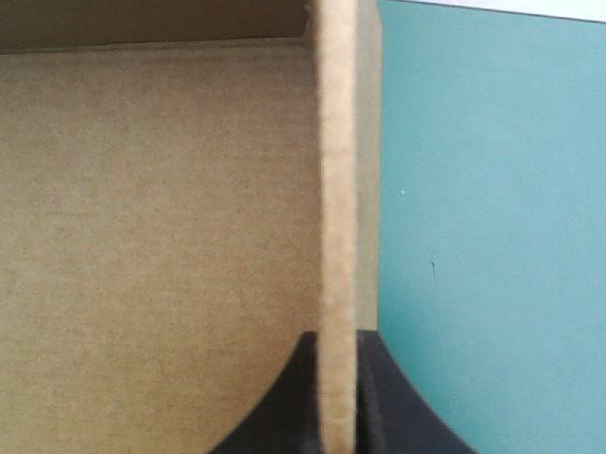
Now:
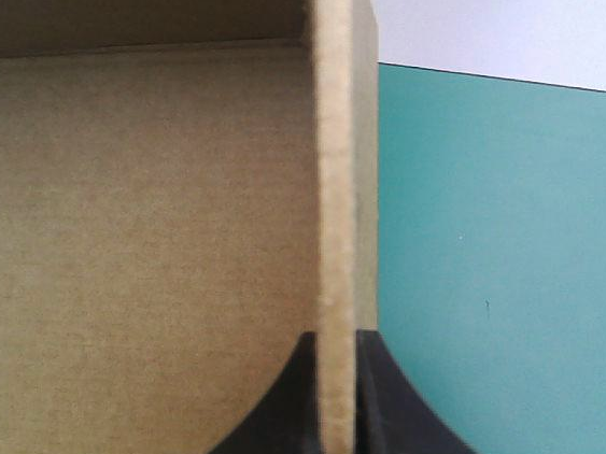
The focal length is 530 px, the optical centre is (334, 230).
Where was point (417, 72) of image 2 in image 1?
out of view
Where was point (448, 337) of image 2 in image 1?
[387, 301]
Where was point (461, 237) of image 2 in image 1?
[400, 188]
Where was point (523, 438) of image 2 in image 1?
[469, 407]
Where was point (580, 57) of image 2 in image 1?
out of view
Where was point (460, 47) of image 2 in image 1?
out of view
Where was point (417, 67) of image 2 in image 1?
out of view
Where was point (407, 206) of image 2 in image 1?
hidden
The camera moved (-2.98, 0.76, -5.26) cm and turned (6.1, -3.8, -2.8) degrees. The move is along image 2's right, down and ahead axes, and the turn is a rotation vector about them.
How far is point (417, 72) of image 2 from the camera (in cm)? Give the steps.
Match in image 1: out of view, so can't triangulate
Estimated depth ≈ 51.6 cm
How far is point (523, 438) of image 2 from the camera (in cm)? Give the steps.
Match in image 1: (469, 407)
Lens distortion: small
With the camera's turn undone = (469, 407) rotated by (-6.1, 3.8, 2.8) degrees = (503, 484)
Parallax in y = 484 - 438 = 46 px
Pixels from centre = 484 - 230 = 254 px
Depth = (focal length · move down - pixels from centre · move ahead) / parallax = (530 · 0.76 - 254 · (-5.26)) / 46 = (402.8 - (-1336.04)) / 46 = 1738.84 / 46 = 37.8 cm
